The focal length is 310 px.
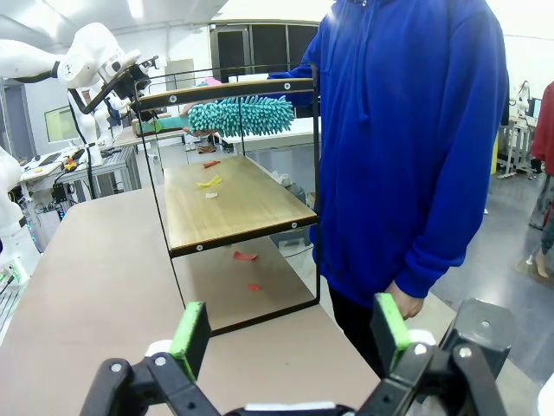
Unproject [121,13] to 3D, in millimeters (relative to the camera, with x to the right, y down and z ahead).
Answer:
(-2579, -3334, 3906)

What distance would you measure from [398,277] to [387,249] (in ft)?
0.181

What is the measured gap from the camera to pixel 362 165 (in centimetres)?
50.6

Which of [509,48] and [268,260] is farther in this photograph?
[509,48]

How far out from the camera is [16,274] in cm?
73.7

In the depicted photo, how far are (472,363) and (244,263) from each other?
21.98 inches

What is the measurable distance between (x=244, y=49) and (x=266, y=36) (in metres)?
0.579

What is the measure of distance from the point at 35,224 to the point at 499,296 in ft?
10.927

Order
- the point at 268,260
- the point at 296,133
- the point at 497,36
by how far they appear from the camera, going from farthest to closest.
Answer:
the point at 296,133
the point at 268,260
the point at 497,36

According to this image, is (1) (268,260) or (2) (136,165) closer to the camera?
(1) (268,260)

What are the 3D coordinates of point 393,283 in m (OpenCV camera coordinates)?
(0.210, 0.124, 0.530)

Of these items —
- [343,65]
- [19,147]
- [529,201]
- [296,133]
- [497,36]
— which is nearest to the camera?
[497,36]

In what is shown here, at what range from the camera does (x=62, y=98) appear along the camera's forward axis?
449.1 cm

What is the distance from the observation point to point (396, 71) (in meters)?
0.401

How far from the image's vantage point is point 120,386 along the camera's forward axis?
84 millimetres

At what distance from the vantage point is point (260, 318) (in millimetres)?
469

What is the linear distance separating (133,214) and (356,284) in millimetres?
667

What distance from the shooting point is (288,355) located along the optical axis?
15.92 inches

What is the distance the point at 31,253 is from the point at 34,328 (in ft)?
1.685

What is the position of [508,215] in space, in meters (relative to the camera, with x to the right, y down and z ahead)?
(2.175, -0.001, 2.366)

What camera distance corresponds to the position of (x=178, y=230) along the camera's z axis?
41.1 centimetres

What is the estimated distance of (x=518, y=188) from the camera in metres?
2.918
